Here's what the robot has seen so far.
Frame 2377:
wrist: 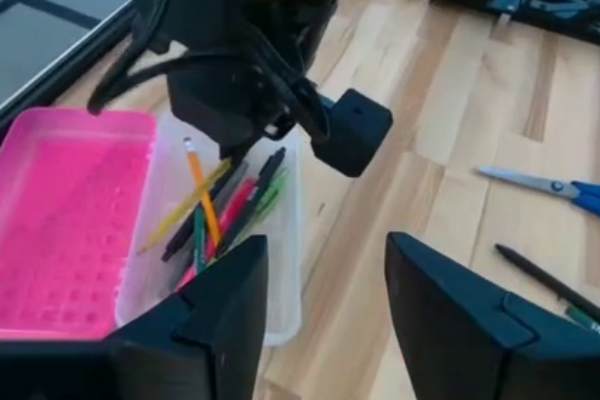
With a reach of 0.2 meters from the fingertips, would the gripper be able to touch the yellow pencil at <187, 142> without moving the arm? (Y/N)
N
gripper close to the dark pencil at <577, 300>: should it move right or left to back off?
left
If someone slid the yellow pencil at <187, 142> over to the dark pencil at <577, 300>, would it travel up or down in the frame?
down
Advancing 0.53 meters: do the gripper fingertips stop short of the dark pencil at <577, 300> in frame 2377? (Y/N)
N
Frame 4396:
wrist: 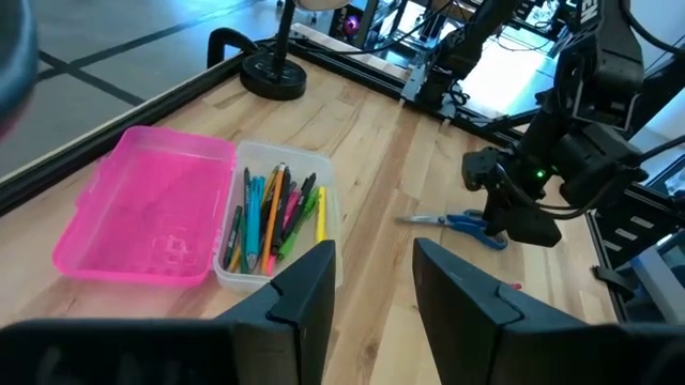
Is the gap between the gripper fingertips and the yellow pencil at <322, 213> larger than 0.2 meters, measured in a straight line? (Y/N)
Y
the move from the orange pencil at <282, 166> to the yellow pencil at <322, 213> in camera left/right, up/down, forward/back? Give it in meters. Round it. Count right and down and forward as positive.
0.06, 0.06, -0.03
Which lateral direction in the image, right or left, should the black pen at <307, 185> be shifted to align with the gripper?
right
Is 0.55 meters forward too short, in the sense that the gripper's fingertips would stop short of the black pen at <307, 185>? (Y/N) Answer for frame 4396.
N
